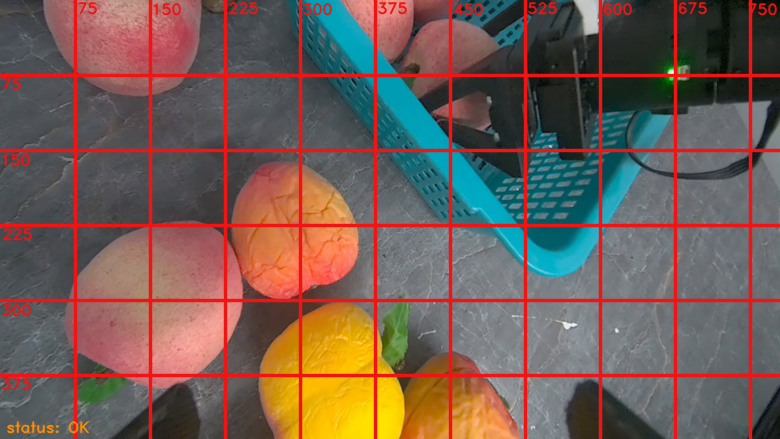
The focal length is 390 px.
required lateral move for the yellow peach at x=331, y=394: Left.
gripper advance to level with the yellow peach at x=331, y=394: 2.3 inches.
